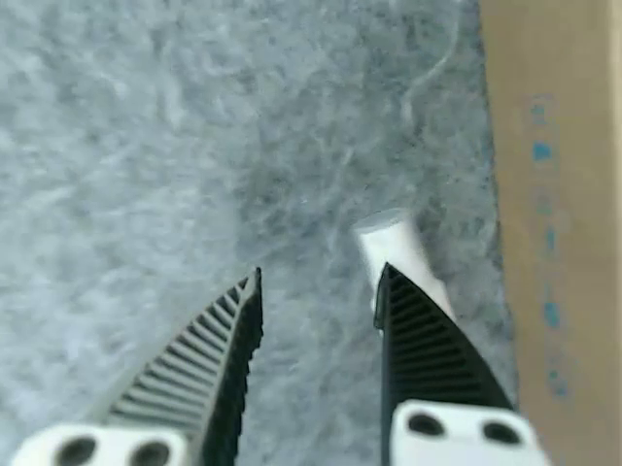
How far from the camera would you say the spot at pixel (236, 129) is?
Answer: 12.5 cm
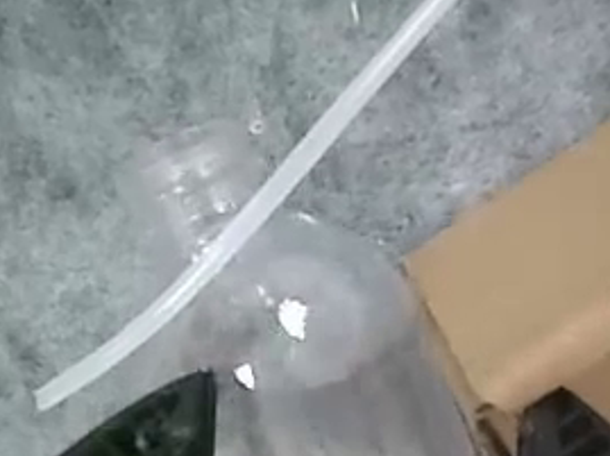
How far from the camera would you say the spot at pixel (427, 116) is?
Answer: 16.9 cm
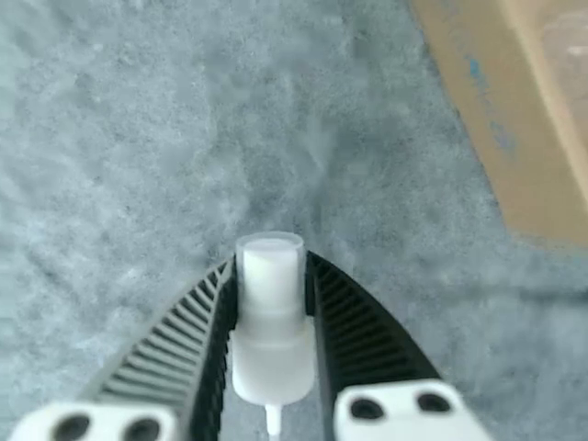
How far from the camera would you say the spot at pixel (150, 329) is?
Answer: 9.8 cm
